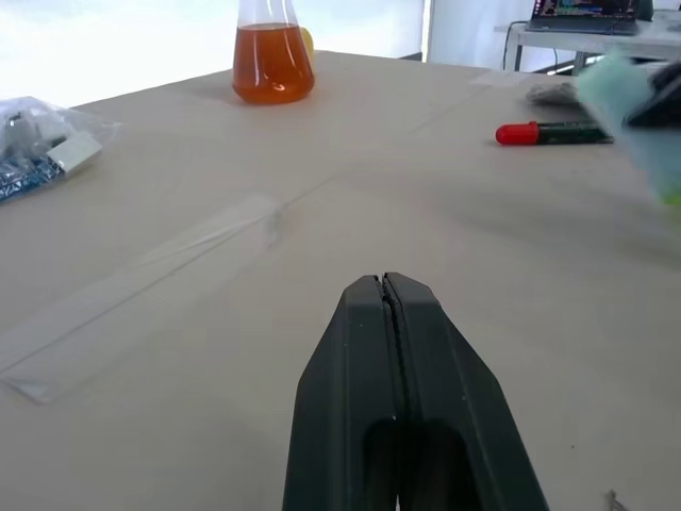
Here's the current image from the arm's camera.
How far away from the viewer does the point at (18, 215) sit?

Looks like 11.6 inches.

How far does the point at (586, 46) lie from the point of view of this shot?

The depth is 41.8 inches.

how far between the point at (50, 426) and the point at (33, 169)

roughly 10.3 inches

